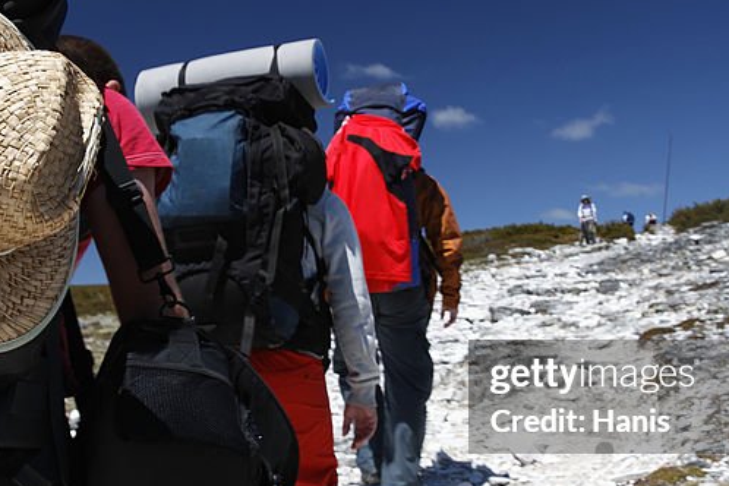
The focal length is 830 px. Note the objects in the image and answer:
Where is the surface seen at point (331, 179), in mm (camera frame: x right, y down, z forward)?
(-242, -453, 5919)

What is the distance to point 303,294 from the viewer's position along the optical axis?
12.5 ft

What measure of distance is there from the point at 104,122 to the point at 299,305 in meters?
2.10

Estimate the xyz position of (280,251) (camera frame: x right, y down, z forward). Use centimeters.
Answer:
(-38, 4, 370)

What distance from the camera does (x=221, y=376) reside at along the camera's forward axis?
6.11ft

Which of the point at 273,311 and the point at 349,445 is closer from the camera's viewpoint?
the point at 273,311

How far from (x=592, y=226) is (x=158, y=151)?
3543 centimetres

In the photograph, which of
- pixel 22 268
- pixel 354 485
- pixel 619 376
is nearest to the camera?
pixel 22 268

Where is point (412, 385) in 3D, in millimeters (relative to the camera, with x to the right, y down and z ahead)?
(358, 1102, 6474)

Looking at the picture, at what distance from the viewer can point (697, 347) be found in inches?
387

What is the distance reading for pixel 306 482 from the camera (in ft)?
13.6

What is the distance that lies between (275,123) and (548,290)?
16.0m

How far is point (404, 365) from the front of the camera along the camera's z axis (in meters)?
6.46

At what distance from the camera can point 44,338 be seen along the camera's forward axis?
1.86 metres

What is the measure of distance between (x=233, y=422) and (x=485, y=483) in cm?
571

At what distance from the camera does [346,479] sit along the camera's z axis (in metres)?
7.36

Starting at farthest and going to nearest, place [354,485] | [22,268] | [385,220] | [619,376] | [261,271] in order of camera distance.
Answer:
[619,376]
[354,485]
[385,220]
[261,271]
[22,268]

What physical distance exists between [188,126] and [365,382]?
59.4 inches

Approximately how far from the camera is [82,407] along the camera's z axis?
75.8 inches

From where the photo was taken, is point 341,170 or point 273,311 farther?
point 341,170

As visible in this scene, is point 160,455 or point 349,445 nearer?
point 160,455

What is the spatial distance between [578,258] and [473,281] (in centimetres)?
671

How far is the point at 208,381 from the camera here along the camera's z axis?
72.5 inches
